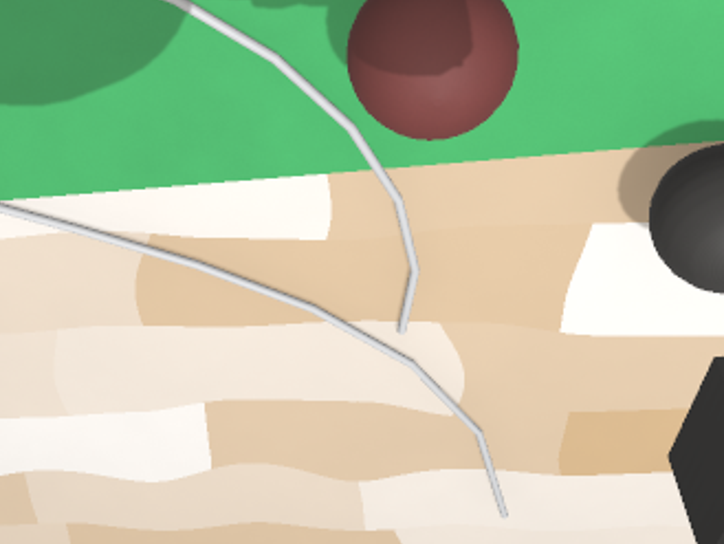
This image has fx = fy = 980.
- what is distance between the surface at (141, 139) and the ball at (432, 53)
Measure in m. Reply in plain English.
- The straight-line distance between the surface at (141, 139) and the ball at (432, 53) is 0.104m.
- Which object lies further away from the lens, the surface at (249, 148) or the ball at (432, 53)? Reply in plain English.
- As for the surface at (249, 148) and the ball at (432, 53), the farther away is the surface at (249, 148).
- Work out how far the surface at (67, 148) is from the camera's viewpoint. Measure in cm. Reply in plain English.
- Relative to the camera, the surface at (67, 148) sits at a depth of 29.1cm.
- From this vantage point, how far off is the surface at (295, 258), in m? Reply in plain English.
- From where the picture was taken, the surface at (295, 258) is about 0.324m away.
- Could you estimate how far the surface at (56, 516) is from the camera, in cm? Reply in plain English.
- The camera sees the surface at (56, 516) at a depth of 42.8cm.
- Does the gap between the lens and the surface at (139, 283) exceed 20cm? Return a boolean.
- true
